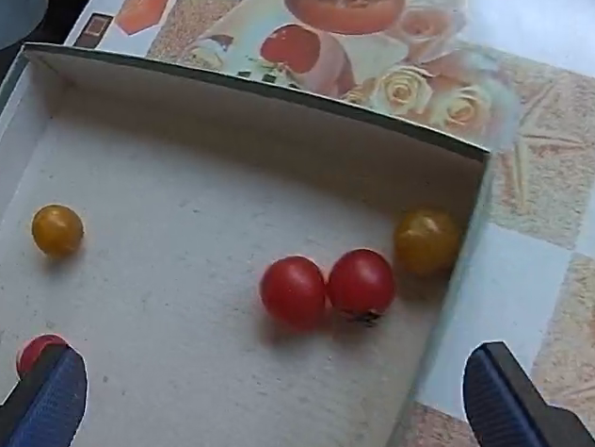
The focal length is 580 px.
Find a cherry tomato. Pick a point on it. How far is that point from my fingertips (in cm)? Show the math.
Where the fingertips would meet: pixel (277, 360), depth ≈ 12.9 cm
Cherry tomato: pixel (295, 281), depth ≈ 17.9 cm
Ahead = object depth - fingertip depth = 17.9 - 12.9 = 5.0 cm
Right of the fingertips ≈ 0.6 cm
Down from the fingertips ≈ -1.1 cm
Total distance = sqrt(ahead^2 + right^2 + down^2) = sqrt(5.0^2 + 0.6^2 + (-1.1)^2) = 5.2 cm
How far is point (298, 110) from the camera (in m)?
0.194
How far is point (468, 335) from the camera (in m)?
0.176
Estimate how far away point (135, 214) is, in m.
0.231
